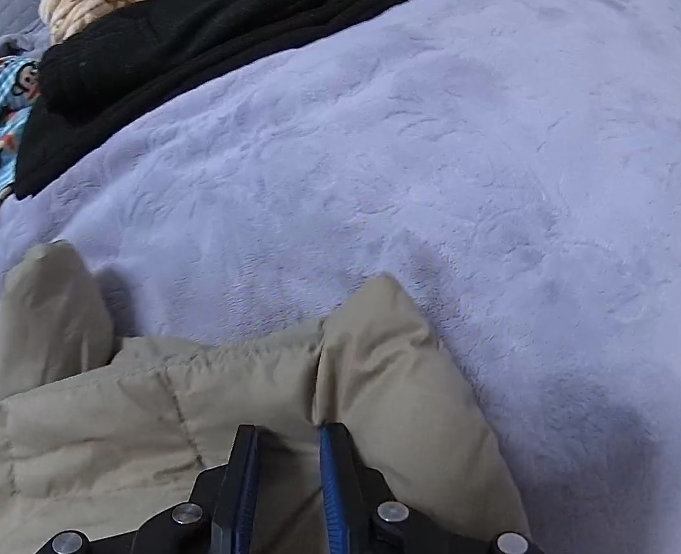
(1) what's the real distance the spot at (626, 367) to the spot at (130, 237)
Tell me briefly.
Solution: Around 267 millimetres.
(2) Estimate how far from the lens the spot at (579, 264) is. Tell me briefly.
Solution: About 140 millimetres from the camera.
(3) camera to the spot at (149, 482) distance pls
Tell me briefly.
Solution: About 114 millimetres.
